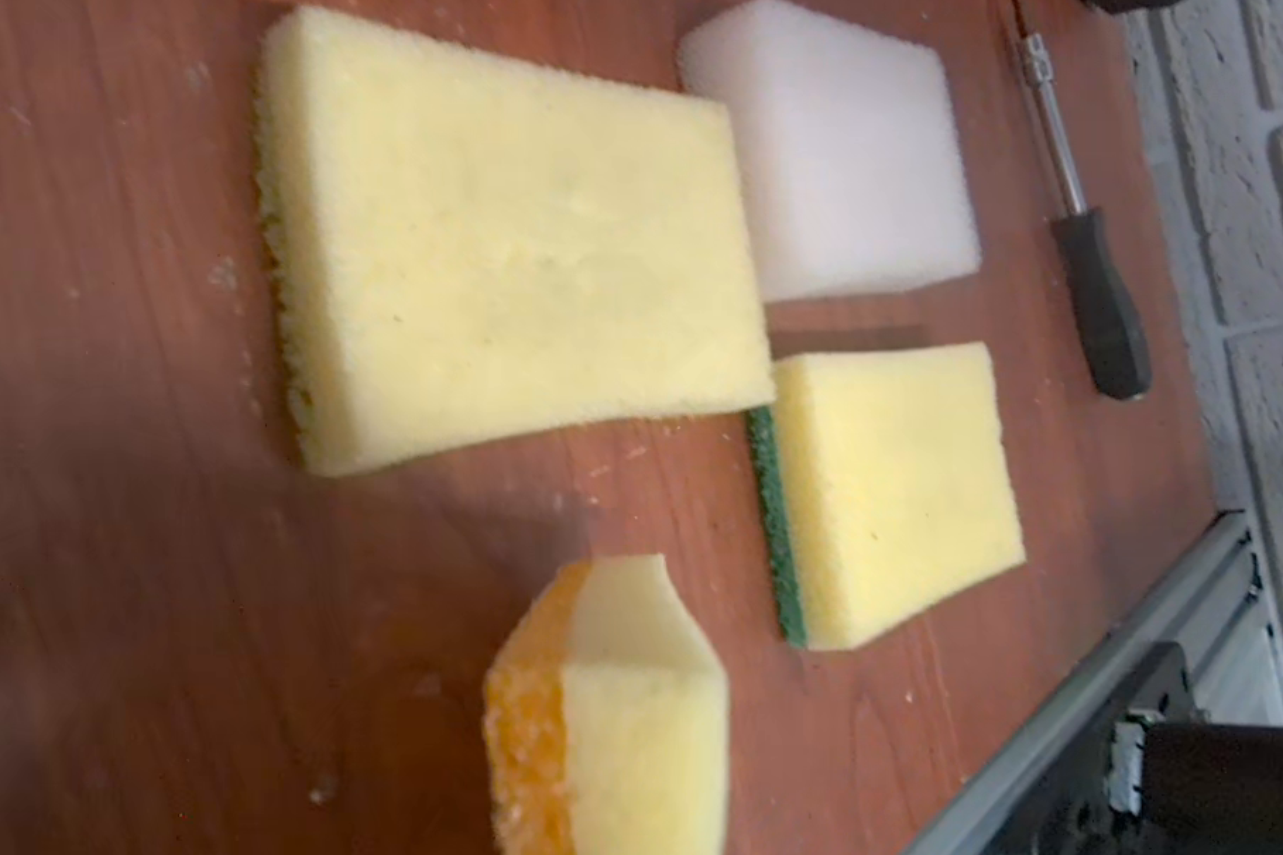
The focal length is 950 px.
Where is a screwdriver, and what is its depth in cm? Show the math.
Position in the image: (1107, 322)
Opposite edges: (1012, 2), (1130, 398)
Size in pixels = √((1130 − 1012)² + (398 − 2)²) = 413 px
True size ≈ 17.9 cm
Depth = focal length × true size / size in pixels = 950 × 17.9 / 413 = 41.2 cm
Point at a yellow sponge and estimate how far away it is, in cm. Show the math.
Position in the image: (504, 210)
Opposite edges: (477, 52), (538, 429)
Size in pixels = √((538 − 477)² + (429 − 52)²) = 382 px
True size ≈ 6.7 cm
Depth = focal length × true size / size in pixels = 950 × 6.7 / 382 = 16.7 cm
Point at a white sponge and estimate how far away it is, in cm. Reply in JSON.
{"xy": [834, 93], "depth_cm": 25.8}
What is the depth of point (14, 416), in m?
0.132
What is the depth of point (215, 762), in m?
0.143
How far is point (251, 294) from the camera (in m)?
0.158
